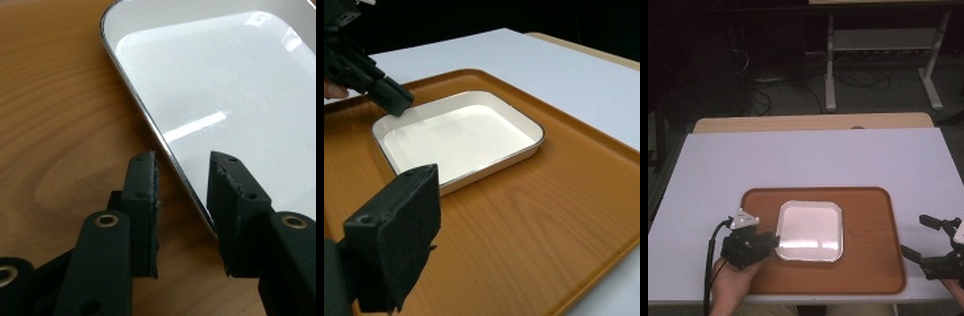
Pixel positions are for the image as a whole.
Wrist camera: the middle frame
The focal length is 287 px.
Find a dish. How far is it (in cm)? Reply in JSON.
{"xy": [461, 132], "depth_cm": 33.3}
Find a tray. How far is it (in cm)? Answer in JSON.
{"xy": [599, 178], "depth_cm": 26.9}
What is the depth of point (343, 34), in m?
0.314
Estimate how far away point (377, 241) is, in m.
0.061
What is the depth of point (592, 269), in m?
0.196
